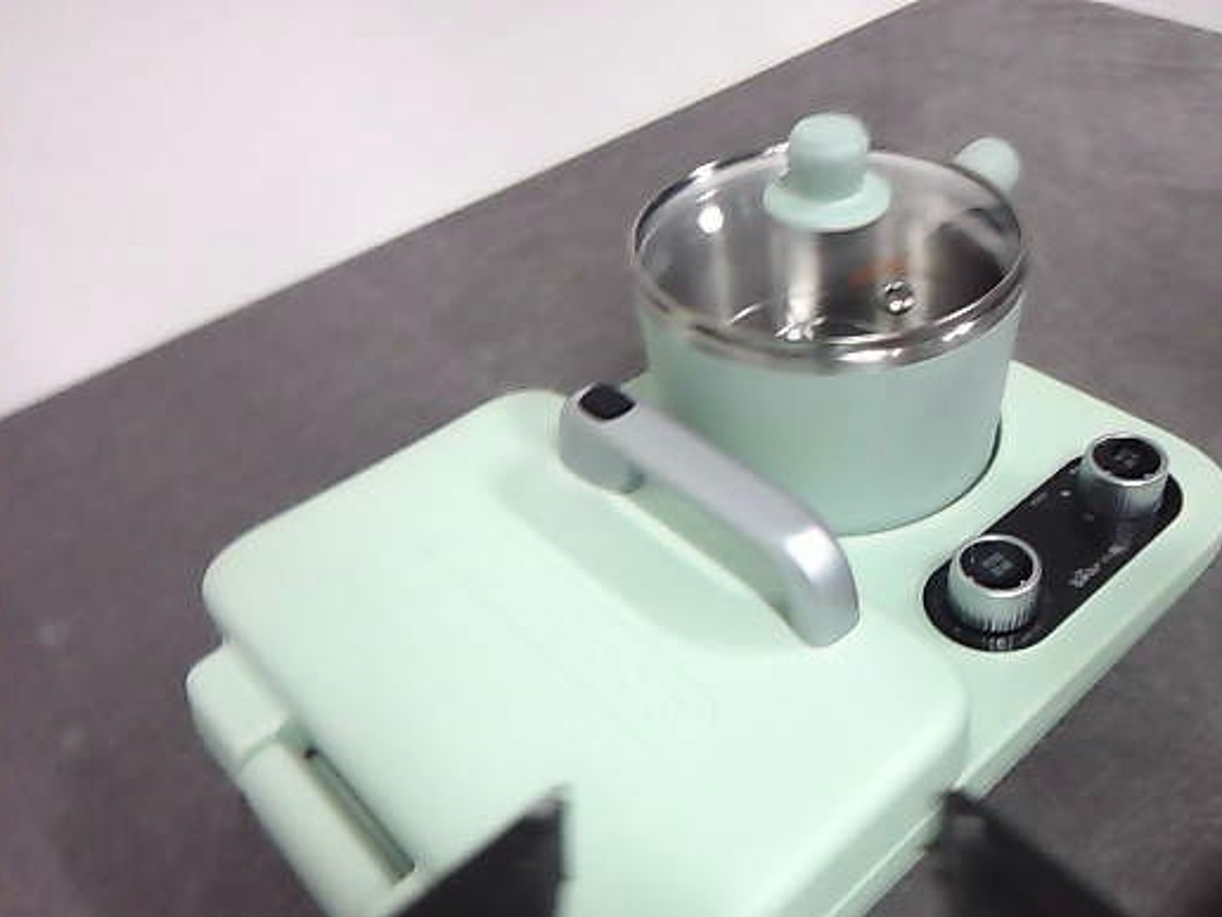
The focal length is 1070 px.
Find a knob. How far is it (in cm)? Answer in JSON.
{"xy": [995, 569], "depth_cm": 39.0}
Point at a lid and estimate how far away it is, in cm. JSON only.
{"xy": [825, 249], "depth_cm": 41.9}
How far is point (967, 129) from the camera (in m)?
0.815
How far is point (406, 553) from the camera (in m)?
0.399
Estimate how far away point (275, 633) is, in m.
0.376
